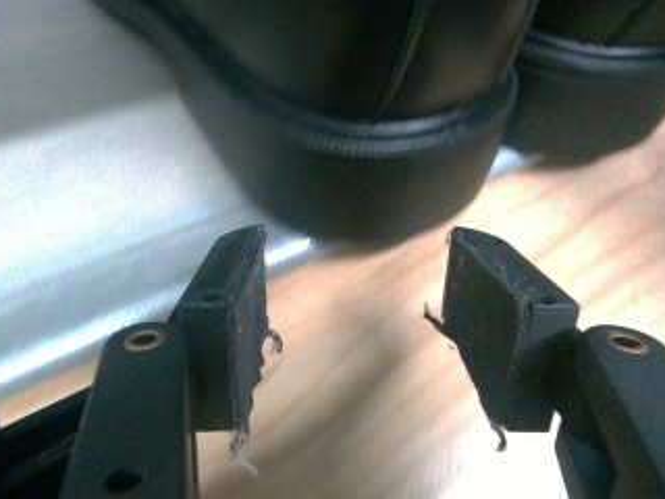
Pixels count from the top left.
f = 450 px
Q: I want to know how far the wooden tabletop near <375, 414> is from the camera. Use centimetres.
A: 11.5 cm
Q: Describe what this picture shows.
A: Two black gripper fingers with frayed pads reach toward a pair of dark, shoe-like objects resting on a shiny silvery surface beside light wood.
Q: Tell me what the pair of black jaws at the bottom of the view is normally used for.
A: Grasping and holding objects
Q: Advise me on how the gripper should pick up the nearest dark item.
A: Grip it gently but firmly by its rounded end and lift it slowly so it doesn't slip.
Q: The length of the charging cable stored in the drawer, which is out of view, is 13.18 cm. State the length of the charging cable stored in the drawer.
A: 13.18 cm
